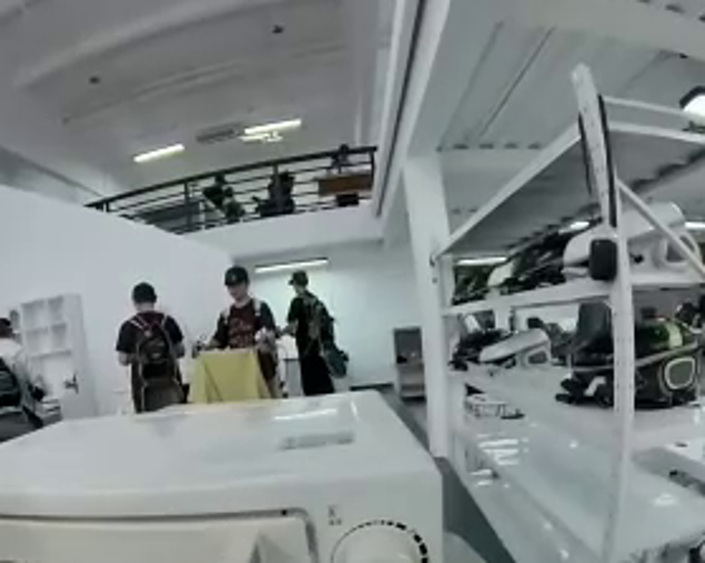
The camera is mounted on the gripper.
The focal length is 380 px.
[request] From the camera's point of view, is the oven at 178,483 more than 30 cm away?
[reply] no
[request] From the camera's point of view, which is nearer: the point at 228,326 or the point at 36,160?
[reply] Looks like the point at 228,326.
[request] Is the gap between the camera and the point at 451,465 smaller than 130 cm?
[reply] no
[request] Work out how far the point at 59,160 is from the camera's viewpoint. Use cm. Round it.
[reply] Somewhere near 585 cm.
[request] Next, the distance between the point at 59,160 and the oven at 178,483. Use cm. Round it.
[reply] The distance is about 797 cm.
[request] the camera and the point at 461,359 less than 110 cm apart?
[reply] no
